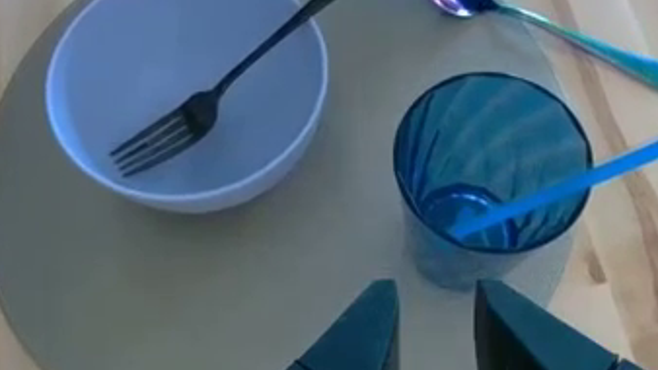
**Question:** What's the depth of the surface at [549, 148] in this frame in inches?
**Answer:** From the lens, the surface at [549, 148] is about 11.8in away.

**Question:** Distance of the surface at [524, 328] relative to the surface at [73, 123] in inches?
**Answer:** From the surface at [73, 123] to the surface at [524, 328] it is 12.8in.

**Question:** The surface at [380, 76] and the surface at [524, 328]: which one is nearer to the camera?
**Answer:** Between the surface at [380, 76] and the surface at [524, 328], the one closer to the camera is the surface at [524, 328].

**Question:** Say the depth of the surface at [73, 123]. (in inches)
**Answer:** The surface at [73, 123] lies at roughly 14.1in from the camera.

**Question:** what is distance of the surface at [586, 300] to the camera
(in inches)
**Answer:** In this image, the depth of the surface at [586, 300] is roughly 14.1in.

**Question:** How far is the surface at [616, 90] from me, looking through this camera in inches?
**Answer:** The camera is separated from the surface at [616, 90] by 16.3in.

